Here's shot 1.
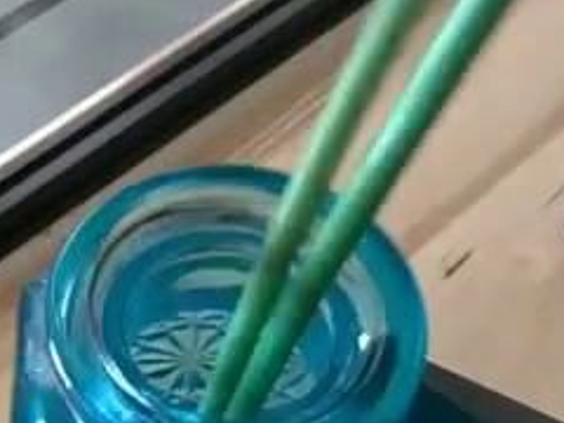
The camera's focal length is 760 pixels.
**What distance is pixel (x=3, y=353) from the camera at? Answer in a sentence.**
The camera is separated from pixel (x=3, y=353) by 23.4 centimetres.

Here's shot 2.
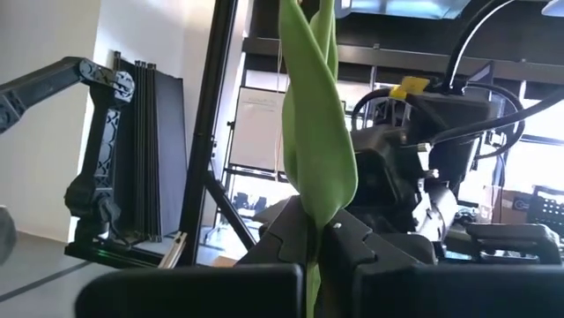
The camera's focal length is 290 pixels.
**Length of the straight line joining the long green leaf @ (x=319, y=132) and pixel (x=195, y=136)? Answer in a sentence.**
The long green leaf @ (x=319, y=132) and pixel (x=195, y=136) sit about 51.5 centimetres from each other.

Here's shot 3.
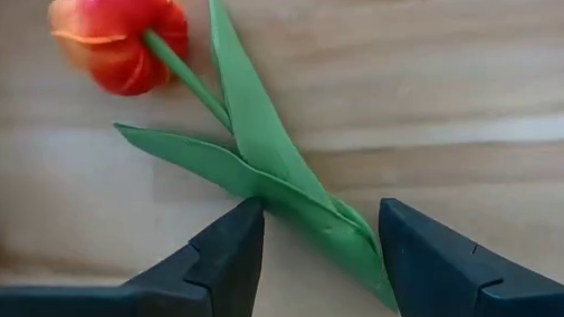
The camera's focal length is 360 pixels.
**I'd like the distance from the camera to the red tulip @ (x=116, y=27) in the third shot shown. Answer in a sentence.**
Looking through the camera, the red tulip @ (x=116, y=27) in the third shot shown is about 9.7 centimetres away.

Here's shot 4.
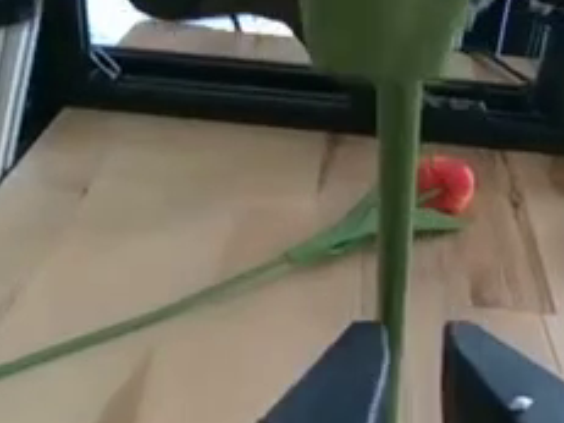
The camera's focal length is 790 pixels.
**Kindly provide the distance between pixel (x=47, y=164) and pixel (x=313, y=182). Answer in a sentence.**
Pixel (x=313, y=182) lies at a distance from pixel (x=47, y=164) of about 16.4 centimetres.

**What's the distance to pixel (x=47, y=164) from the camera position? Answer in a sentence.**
From the look of it, pixel (x=47, y=164) is 50.0 centimetres from the camera.

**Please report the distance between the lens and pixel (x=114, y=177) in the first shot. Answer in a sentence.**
From where the picture was taken, pixel (x=114, y=177) in the first shot is about 28.0 centimetres away.

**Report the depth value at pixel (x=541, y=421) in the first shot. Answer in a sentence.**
The range from the camera to pixel (x=541, y=421) in the first shot is 9.0 centimetres.

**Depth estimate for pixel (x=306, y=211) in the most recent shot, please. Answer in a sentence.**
The range from the camera to pixel (x=306, y=211) in the most recent shot is 46.8 centimetres.

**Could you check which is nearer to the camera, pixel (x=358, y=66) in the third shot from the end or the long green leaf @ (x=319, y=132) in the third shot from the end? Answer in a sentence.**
Of pixel (x=358, y=66) in the third shot from the end and the long green leaf @ (x=319, y=132) in the third shot from the end, the lower depth value goes to the long green leaf @ (x=319, y=132) in the third shot from the end.

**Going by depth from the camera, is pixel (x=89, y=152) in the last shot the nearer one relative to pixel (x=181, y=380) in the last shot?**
No.

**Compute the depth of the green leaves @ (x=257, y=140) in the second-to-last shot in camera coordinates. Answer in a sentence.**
Along the camera's viewing axis, the green leaves @ (x=257, y=140) in the second-to-last shot is 10.9 centimetres out.

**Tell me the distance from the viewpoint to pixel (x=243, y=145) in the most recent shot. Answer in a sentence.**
From the lens, pixel (x=243, y=145) in the most recent shot is about 53.5 centimetres away.

